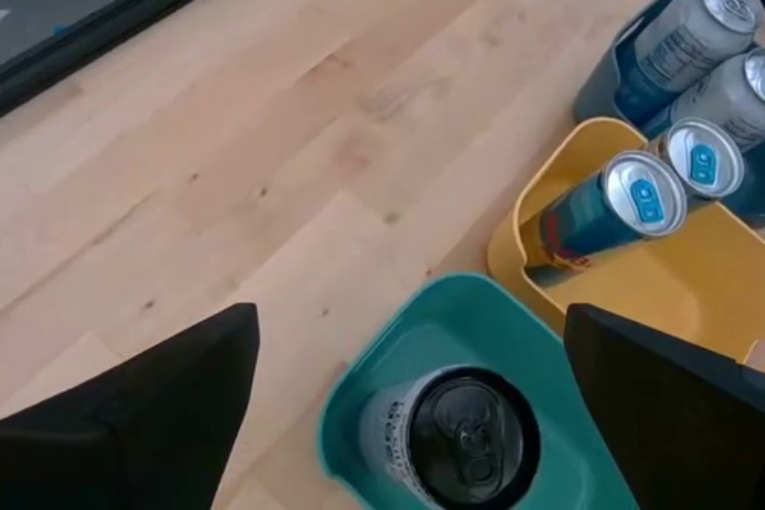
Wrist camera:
Q: how far is the hand from the soda can seen at (707, 23) at the finger tips
(Unit: m)
A: 0.382 m.
Q: Camera view: the teal tray seen at (464, 325) left or right of the gripper?
A: right
Q: Is the blue-tabbed can seen at (622, 207) beyond where the jaws end up after a 0.066 m advance along their pointing direction? Write 1 for yes and 0 for no.
A: 1
Q: What forward advance puts the fingertips level with the teal tray seen at (464, 325)? (Unit: m)
A: That'd be 0.203 m.
Q: gripper has to go right for the blue-tabbed can seen at (622, 207)? Write 1 for yes and 0 for no.
A: 1
